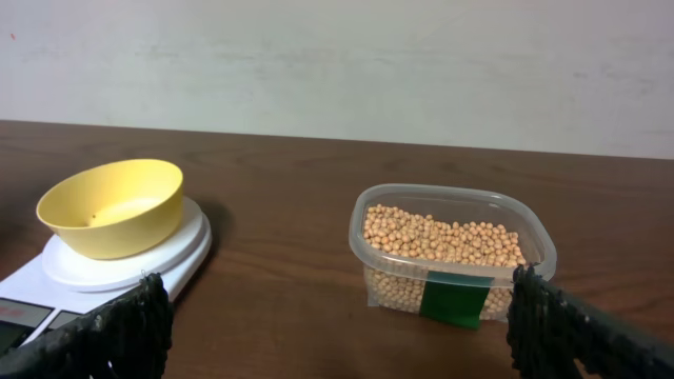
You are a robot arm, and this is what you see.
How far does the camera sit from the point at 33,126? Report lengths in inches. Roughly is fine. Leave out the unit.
29
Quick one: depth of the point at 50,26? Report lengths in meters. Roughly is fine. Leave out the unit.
0.59
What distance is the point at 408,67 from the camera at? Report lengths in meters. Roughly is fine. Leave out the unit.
0.55
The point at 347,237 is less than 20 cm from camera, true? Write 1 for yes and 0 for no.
0
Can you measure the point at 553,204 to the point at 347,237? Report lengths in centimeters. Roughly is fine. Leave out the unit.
27
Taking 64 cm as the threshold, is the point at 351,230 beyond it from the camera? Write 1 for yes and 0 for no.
0
